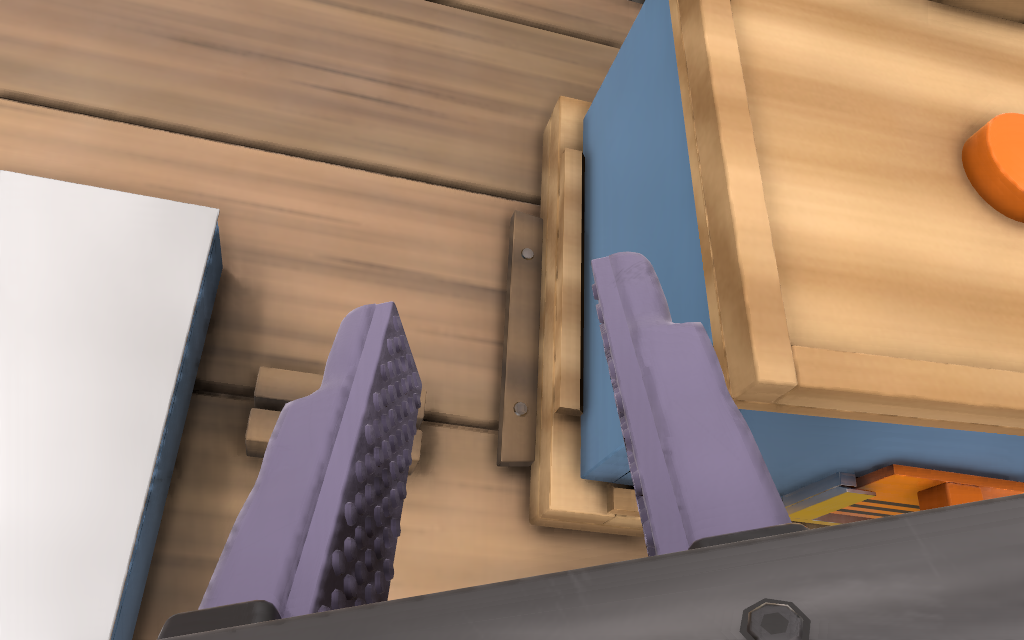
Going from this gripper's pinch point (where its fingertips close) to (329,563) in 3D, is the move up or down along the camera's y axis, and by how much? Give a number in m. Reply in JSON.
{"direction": "down", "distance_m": 0.028}

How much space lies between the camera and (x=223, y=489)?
328 millimetres

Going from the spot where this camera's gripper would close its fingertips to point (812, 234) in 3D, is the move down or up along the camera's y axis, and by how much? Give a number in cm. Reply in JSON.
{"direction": "up", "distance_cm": 2.8}

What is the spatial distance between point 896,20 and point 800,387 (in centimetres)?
18.8

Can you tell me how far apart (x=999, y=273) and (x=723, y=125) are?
11.0cm

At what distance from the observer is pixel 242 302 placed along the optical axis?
0.366 meters

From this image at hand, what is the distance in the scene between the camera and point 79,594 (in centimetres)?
25.7

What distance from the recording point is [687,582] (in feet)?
0.202

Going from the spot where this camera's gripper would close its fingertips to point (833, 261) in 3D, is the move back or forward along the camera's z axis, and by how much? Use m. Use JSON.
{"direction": "forward", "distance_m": 0.097}

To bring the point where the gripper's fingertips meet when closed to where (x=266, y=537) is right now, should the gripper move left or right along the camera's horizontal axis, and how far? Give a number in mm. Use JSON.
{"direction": "left", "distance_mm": 28}

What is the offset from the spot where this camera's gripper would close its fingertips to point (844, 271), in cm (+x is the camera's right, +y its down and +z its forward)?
(10.5, -1.6, 9.6)

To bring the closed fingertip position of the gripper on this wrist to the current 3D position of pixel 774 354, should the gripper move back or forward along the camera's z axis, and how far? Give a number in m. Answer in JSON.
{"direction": "forward", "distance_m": 0.057}

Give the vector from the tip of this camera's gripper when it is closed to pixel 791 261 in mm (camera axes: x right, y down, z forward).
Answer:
(87, -19, 92)

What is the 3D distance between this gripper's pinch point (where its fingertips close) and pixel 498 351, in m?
0.237

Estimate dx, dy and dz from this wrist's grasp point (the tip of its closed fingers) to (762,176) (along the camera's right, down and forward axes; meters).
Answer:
(0.082, -0.047, 0.105)

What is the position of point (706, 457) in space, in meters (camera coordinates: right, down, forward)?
(0.022, 0.016, 0.092)

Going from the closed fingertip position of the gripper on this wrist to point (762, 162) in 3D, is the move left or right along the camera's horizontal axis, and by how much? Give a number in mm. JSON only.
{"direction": "right", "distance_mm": 83}

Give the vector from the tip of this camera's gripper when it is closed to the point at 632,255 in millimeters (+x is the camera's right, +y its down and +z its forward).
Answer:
(23, -12, -11)

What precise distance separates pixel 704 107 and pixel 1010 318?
0.121 meters

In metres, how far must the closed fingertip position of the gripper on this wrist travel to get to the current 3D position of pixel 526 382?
0.225
